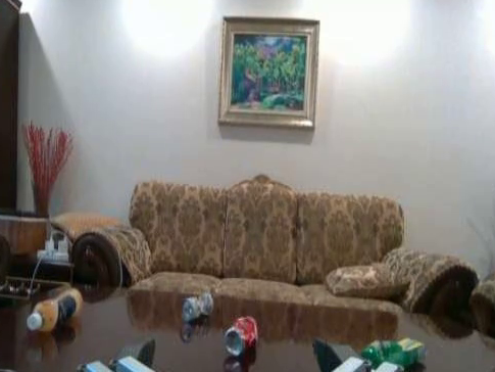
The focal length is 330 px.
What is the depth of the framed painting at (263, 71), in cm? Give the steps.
Real span ≈ 78.5 cm
Edges: (220, 70), (316, 74)
Apparent span = √((316 − 220)² + (74 − 70)²) = 96 px
Distance = focal length × real span / apparent span = 330 × 78.5 / 96 = 269.8 cm
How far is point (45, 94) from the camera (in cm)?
290.9
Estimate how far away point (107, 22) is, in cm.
284.2
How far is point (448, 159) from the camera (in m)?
2.630
